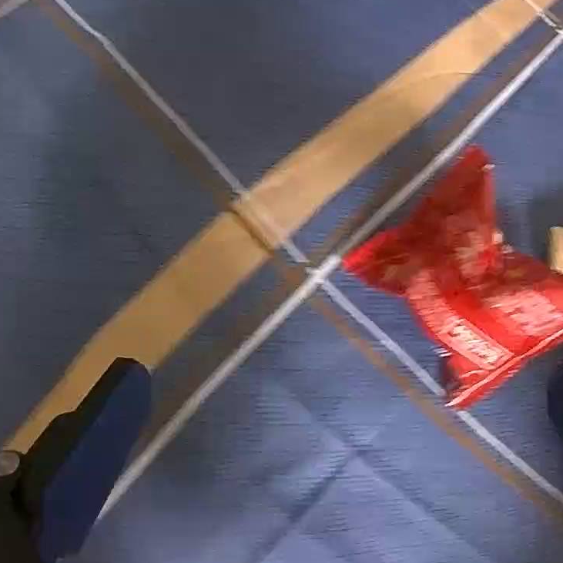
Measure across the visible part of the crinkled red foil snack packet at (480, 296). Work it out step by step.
Real span ~ 6.9 cm
Edge pixels: (412, 214), (531, 357)
Span in pixels = sqrt((531 - 412)**2 + (357 - 214)**2) = 186 px
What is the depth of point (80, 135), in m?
0.186
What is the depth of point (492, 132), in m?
0.227
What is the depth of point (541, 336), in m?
0.152
